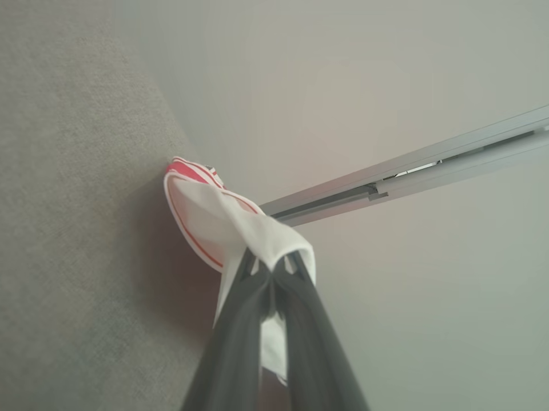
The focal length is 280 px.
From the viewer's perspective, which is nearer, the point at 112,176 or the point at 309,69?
the point at 112,176

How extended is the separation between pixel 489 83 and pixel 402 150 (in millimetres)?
143

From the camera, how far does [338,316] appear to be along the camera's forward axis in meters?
0.658

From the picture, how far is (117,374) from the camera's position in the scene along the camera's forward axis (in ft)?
0.506

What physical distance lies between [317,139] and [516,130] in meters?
0.290

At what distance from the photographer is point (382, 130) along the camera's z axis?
1.454ft

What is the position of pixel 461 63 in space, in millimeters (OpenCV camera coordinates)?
(255, -195, 376)

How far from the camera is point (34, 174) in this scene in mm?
146

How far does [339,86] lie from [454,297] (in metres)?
0.462

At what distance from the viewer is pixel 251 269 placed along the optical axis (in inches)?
3.40

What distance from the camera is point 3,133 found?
139 millimetres

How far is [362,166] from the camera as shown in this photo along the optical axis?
48.1 cm

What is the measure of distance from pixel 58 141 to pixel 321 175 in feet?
1.312

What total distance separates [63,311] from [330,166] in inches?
16.67

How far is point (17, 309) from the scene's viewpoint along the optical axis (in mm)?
123

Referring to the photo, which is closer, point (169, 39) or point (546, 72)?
point (546, 72)

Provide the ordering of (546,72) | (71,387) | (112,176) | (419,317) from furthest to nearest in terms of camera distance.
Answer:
(419,317)
(546,72)
(112,176)
(71,387)

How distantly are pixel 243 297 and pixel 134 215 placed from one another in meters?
0.155

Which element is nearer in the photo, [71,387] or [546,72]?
[71,387]

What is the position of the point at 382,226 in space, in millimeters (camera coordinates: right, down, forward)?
(200, 40, 531)

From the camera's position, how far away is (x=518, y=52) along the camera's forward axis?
353mm

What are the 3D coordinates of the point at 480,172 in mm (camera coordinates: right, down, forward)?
(331, -54, 451)

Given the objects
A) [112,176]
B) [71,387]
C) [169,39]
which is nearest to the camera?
[71,387]
